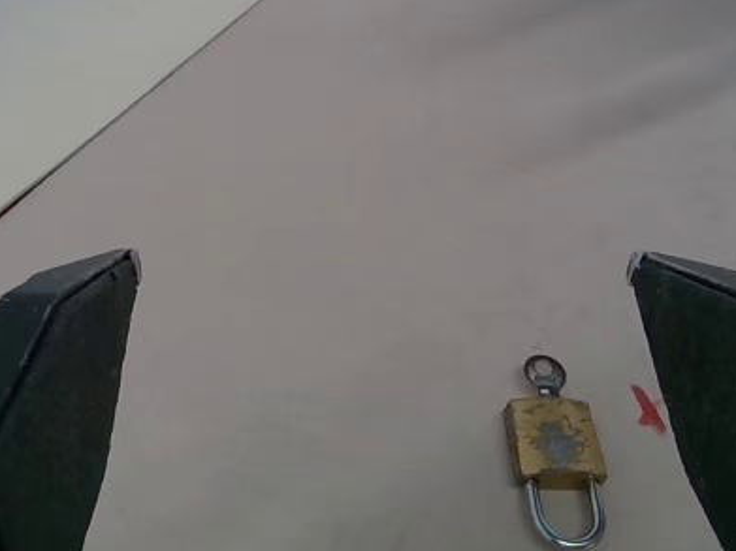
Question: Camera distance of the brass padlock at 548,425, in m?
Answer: 0.195 m from the camera.

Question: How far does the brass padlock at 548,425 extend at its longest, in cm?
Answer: Around 5.4 cm long.

